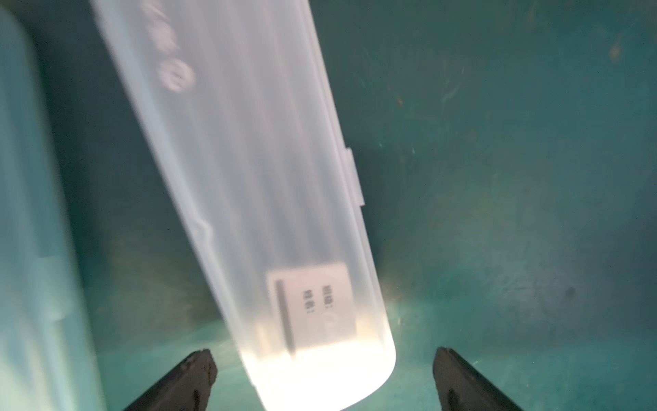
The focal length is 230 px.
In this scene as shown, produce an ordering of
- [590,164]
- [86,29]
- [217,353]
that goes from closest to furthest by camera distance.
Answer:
[86,29] → [217,353] → [590,164]

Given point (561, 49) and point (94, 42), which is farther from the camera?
point (561, 49)

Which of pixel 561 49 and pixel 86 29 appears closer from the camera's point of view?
pixel 86 29

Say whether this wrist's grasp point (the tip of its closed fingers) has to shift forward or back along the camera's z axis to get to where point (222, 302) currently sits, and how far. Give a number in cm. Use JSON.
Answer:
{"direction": "forward", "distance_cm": 1.9}

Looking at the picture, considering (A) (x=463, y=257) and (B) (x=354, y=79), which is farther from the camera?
(A) (x=463, y=257)

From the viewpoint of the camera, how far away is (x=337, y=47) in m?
0.107

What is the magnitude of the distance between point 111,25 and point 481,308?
23.0 centimetres

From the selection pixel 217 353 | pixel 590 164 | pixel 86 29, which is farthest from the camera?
pixel 590 164

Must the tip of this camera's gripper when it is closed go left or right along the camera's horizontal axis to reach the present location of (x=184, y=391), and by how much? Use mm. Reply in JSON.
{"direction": "left", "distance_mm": 45}

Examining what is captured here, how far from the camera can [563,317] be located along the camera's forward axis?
164 mm

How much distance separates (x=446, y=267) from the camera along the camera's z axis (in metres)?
0.139

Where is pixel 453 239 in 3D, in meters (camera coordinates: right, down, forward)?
(0.076, 0.013, 0.136)

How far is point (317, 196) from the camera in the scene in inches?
4.50

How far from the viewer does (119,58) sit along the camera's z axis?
0.300 feet

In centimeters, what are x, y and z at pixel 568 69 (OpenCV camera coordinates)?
(13.8, -7.8, 13.0)

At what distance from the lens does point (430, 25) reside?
0.370 feet

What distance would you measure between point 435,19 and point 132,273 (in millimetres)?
183

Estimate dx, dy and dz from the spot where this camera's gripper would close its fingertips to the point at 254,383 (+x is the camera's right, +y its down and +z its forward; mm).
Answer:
(-39, 35, 31)

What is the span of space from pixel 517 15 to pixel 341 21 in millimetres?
95

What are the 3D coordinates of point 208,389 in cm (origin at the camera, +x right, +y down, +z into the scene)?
(-4.5, 6.2, 8.9)

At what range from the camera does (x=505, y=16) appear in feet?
0.390

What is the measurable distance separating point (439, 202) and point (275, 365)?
121 millimetres

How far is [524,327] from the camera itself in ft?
0.520

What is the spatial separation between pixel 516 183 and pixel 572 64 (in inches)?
2.67

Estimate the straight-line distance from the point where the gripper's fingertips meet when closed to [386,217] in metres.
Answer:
0.068

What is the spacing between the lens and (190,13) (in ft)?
0.297

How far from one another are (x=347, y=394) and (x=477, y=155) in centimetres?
15.0
